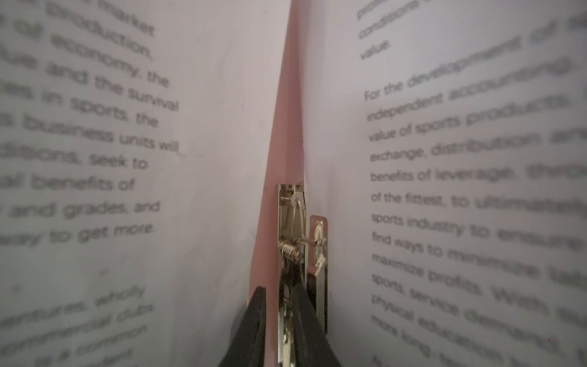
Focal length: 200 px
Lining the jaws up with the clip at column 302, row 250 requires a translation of 1.2 centimetres to the right and 2.1 centimetres up.
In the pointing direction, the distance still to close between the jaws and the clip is 0.6 centimetres.
